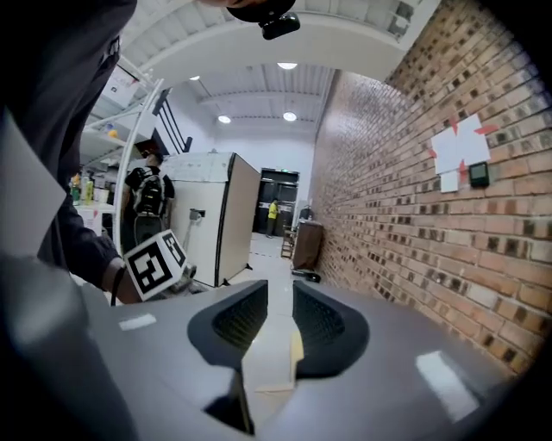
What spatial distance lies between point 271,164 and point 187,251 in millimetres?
4849

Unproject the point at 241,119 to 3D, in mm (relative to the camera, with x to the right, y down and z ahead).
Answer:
(-1811, -4747, 5236)

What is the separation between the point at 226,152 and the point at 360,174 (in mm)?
1558

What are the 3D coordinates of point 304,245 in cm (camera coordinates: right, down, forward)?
(43.5, 47.7, 222.8)

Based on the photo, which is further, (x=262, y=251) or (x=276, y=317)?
(x=262, y=251)

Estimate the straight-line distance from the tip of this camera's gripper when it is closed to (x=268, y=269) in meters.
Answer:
2.61

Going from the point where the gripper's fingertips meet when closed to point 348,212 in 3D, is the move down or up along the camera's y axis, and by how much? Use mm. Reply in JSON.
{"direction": "up", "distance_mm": 127}

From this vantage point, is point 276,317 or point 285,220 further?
point 285,220

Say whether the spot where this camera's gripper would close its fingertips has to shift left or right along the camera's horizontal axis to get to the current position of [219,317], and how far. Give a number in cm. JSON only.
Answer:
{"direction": "left", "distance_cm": 2.4}

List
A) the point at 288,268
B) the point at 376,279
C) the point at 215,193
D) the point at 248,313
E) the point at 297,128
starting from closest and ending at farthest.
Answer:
the point at 248,313
the point at 376,279
the point at 215,193
the point at 288,268
the point at 297,128

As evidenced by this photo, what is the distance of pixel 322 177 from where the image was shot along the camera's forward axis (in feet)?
10.25

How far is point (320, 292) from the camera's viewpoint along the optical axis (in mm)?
81

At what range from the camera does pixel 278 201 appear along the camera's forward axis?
548.4cm

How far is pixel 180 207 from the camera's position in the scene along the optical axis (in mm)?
1504

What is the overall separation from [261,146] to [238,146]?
106.6 cm

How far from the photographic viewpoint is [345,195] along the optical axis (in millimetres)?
1568

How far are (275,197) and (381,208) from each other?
4826 millimetres

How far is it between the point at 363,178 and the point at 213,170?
5.527 ft

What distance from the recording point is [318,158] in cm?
394.1

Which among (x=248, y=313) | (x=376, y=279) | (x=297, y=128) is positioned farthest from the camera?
(x=297, y=128)

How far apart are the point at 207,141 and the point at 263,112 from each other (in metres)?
2.76

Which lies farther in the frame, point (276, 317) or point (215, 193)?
point (215, 193)

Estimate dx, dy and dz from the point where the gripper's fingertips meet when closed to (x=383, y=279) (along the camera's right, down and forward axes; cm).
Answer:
(68.2, 34.6, 57.1)

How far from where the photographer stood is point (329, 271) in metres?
1.66

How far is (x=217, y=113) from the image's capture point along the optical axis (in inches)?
187.19

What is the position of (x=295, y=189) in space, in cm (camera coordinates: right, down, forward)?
(65.8, -122.0, 545.4)

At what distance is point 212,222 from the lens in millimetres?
1483
